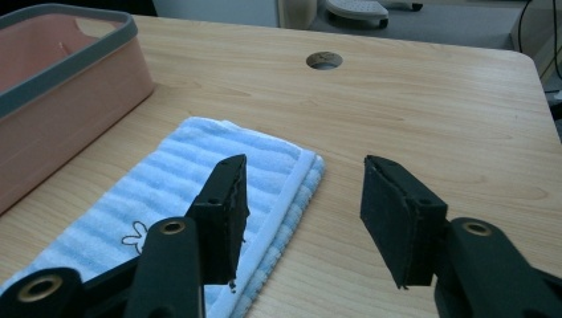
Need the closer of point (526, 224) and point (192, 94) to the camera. Point (526, 224)
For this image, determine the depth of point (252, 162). 10.0 inches
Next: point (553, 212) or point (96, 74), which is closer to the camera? Point (553, 212)
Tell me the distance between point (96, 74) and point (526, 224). 15.7 inches
